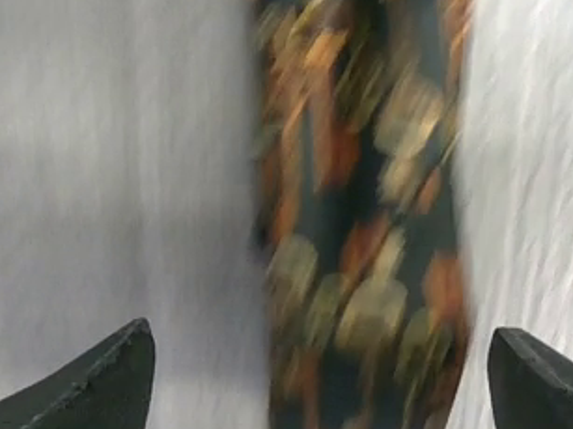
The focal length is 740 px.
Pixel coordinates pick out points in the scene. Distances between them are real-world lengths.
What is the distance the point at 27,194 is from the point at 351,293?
0.246ft

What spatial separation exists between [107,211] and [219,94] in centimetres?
3.5

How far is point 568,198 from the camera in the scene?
0.16 m

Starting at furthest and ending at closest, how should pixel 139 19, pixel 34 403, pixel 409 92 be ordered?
1. pixel 139 19
2. pixel 409 92
3. pixel 34 403

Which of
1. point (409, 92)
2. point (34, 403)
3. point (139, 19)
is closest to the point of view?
point (34, 403)

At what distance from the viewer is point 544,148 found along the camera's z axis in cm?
15.3

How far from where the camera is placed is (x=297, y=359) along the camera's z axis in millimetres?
133

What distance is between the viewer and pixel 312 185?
5.20 inches

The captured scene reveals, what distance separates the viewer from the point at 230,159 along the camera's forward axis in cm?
15.6

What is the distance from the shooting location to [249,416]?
17.5cm

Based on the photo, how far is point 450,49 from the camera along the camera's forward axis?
0.13 m

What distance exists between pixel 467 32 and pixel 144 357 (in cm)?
9.0

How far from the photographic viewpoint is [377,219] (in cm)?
12.8

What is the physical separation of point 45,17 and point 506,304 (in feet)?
0.38

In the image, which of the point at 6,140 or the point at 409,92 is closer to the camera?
the point at 409,92

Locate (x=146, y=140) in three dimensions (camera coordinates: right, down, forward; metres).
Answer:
(-0.029, -0.015, 0.155)

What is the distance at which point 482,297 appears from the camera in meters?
0.16

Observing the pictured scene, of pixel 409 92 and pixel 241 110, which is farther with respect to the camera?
pixel 241 110

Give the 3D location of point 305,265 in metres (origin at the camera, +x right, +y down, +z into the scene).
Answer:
(0.004, 0.009, 0.132)

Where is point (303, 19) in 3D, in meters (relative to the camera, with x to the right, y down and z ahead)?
(0.003, -0.035, 0.132)

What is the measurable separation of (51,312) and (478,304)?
0.10m

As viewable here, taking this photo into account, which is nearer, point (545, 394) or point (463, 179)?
point (545, 394)
